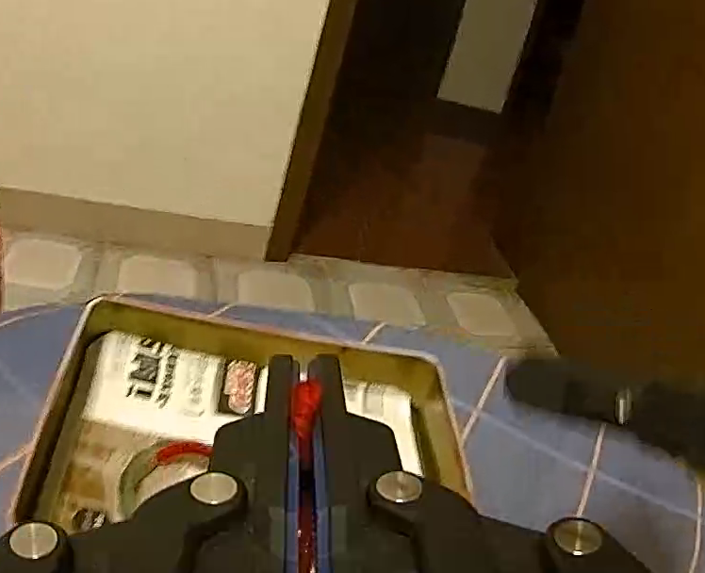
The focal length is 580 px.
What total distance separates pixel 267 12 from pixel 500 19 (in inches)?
86.89

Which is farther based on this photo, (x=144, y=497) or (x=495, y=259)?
(x=495, y=259)

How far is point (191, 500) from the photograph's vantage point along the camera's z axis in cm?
7.8

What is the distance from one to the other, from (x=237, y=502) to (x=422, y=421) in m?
0.268

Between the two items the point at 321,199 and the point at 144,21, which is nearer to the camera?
the point at 144,21

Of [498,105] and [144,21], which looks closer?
[144,21]

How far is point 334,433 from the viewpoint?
0.326 feet

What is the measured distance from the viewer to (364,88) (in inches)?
115.65

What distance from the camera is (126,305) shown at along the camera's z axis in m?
0.295

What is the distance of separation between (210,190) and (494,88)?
2.313 metres

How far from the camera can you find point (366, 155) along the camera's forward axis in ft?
8.027

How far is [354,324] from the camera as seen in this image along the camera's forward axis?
0.413 m

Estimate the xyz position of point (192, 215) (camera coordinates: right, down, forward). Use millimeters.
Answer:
(-414, -182, 1459)

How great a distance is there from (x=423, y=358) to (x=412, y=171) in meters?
2.171

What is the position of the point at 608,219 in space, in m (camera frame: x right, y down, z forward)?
(0.686, -0.163, 1.438)

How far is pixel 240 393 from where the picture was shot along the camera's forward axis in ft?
1.066

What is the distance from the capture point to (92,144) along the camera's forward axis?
127.7 centimetres

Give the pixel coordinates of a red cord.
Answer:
[306, 407]
